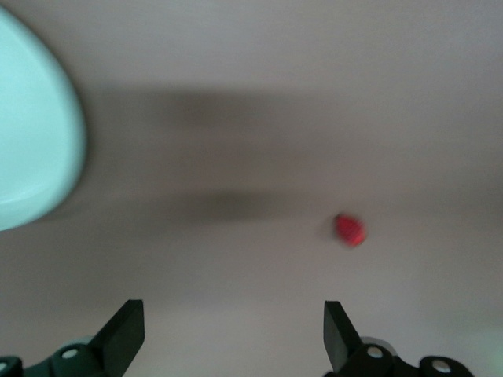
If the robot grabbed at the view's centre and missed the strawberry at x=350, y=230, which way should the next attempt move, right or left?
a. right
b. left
a
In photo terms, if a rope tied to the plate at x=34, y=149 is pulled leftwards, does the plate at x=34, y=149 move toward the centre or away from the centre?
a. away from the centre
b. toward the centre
a
